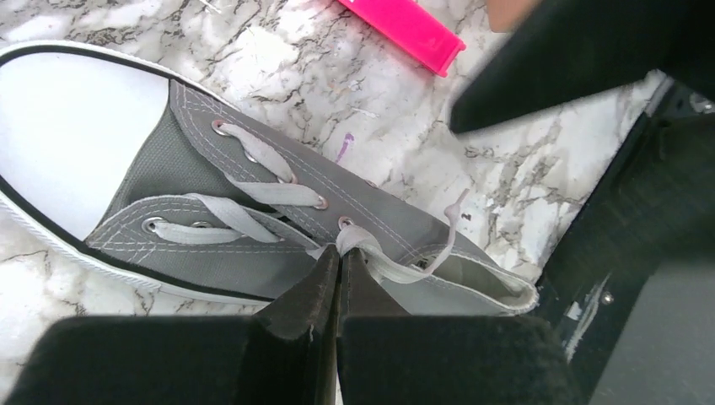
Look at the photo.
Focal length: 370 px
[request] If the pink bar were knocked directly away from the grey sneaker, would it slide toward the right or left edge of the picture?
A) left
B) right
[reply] B
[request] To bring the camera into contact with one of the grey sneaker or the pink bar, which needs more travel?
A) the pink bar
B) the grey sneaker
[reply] A
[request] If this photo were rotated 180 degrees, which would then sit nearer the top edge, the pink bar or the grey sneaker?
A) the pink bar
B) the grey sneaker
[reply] B
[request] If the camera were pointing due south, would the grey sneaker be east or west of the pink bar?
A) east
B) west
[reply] A
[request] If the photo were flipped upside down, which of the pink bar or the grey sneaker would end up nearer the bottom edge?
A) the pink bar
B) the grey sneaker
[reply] A
